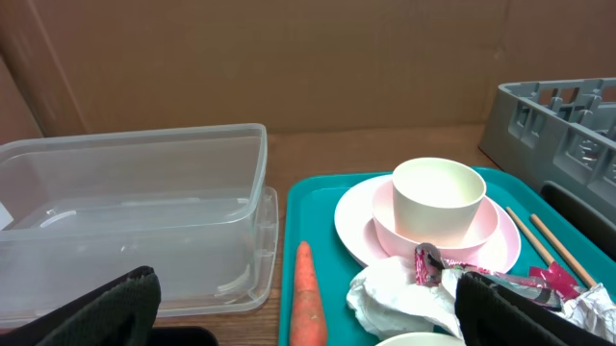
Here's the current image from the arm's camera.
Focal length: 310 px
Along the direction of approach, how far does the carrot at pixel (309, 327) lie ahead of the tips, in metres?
around 0.083 metres

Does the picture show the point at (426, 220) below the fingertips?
no

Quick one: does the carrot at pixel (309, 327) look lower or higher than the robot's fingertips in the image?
lower

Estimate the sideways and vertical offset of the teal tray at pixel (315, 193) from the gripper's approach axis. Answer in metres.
0.008 metres to the right and 0.139 metres down

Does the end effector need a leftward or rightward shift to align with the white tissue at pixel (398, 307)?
right

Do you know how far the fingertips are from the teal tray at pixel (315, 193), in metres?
around 0.331 metres

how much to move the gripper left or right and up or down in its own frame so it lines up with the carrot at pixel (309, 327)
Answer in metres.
0.001 metres to the right and 0.127 metres down

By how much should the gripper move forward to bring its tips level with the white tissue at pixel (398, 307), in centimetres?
around 8.1 centimetres

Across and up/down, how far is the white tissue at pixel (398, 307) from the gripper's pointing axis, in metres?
0.062 metres to the right and 0.104 metres down

